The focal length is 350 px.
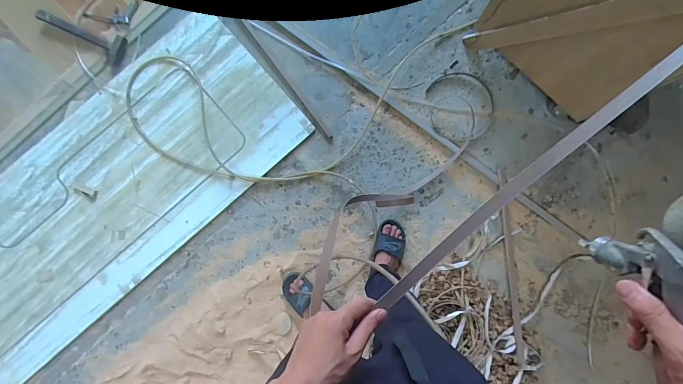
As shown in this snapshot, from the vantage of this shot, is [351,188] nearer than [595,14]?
No

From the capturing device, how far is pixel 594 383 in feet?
4.44

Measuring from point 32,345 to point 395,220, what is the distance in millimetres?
1494

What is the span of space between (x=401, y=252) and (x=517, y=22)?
86.3 centimetres

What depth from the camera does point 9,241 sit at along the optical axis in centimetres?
140.0

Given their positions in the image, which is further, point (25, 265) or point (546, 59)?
point (25, 265)

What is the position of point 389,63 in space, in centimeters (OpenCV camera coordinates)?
(19.3, -51.1, 137.4)

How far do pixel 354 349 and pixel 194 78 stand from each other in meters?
1.27

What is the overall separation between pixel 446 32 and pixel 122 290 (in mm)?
1631

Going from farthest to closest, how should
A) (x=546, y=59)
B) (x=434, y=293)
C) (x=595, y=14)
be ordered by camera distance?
(x=434, y=293)
(x=546, y=59)
(x=595, y=14)

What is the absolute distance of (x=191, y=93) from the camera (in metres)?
1.38

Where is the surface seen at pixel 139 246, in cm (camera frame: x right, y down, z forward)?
(-78.7, 21.1, 134.9)

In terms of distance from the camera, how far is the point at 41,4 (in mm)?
1388

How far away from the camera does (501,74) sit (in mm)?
1379

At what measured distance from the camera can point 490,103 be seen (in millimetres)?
1373

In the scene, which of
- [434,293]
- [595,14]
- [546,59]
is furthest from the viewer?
[434,293]

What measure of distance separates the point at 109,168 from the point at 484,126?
1497mm

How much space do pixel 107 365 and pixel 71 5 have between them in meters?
1.44

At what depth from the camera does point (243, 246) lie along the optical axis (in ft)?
4.43

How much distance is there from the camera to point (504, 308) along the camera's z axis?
4.399ft

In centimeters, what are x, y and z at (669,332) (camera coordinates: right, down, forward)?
(26.7, 11.5, 28.1)

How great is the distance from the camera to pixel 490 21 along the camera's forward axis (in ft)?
3.90
